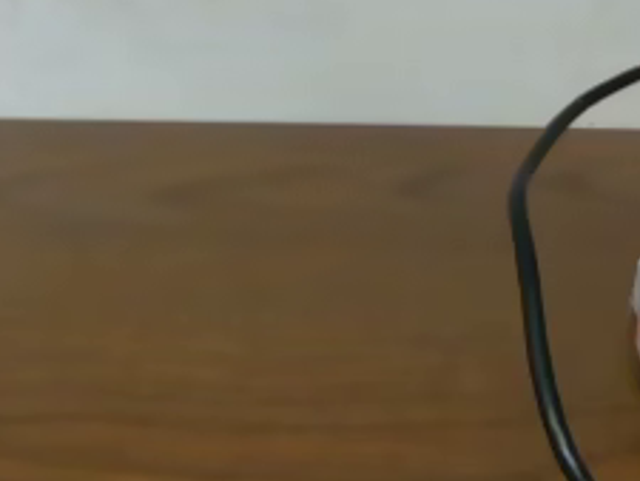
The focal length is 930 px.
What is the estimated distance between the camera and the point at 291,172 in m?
0.548

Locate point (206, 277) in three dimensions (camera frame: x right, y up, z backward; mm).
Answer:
(-53, -18, -457)

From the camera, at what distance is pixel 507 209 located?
0.494m

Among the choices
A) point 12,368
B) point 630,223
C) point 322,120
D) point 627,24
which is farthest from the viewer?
point 322,120

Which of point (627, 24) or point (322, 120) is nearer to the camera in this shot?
point (627, 24)

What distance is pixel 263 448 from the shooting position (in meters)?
0.349

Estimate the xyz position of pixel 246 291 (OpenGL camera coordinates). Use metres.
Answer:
(-0.033, -0.024, -0.442)

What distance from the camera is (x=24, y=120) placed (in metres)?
0.640

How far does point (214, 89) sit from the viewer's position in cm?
62.4

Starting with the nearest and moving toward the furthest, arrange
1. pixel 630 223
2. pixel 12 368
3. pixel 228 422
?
1. pixel 228 422
2. pixel 12 368
3. pixel 630 223

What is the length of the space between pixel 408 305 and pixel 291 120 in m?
0.240

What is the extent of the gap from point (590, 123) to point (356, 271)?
0.239 m

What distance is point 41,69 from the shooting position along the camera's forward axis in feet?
2.065

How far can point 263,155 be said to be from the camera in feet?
1.885

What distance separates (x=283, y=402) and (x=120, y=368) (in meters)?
0.073

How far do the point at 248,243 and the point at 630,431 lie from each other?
0.726ft

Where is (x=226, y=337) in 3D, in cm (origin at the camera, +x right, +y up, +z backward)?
(-3.9, -4.3, -41.3)

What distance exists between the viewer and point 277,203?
517mm

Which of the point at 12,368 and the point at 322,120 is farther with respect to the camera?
the point at 322,120

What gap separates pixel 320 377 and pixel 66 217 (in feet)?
0.662

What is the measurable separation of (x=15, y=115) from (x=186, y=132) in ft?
0.396

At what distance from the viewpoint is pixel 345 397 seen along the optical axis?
1.214 ft
